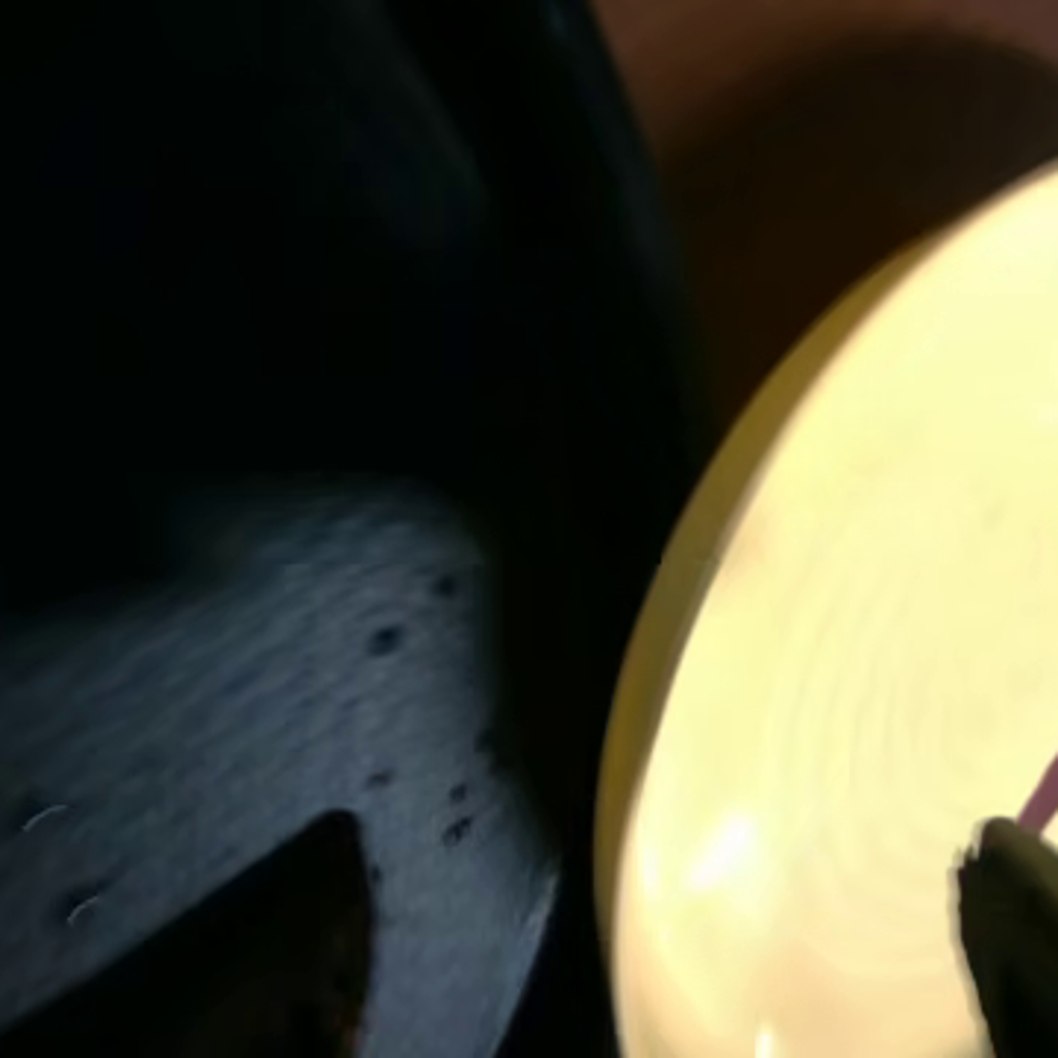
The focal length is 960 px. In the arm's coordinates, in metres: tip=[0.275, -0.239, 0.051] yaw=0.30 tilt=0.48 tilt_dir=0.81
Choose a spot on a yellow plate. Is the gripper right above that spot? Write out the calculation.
Yellow plate: pixel (1018, 548)
Spot straight below the gripper: (515, 676)
Error right in the picture ≈ 0.095 m
Error up in the picture ≈ 0.012 m
Picture right, in the arm's axes = (cos(yaw), sin(yaw)) = (cos(0.30), sin(0.30)) = (0.955, 0.296)
Picture up, in the arm's axes = (-sin(yaw), cos(yaw)) = (-0.296, 0.955)
Move = error right × picture right + error up × picture up = 0.095 × (0.955, 0.296) + 0.012 × (-0.296, 0.955) = (0.087, 0.040) m
New position = tip + move = (0.275, -0.239) + (0.087, 0.040) = (0.362, -0.199) m
Distance to move = √(0.087² + 0.040²) = 0.096 m
Lined up (within 0.02 m)? 0.096 ≥ 0.02, so no
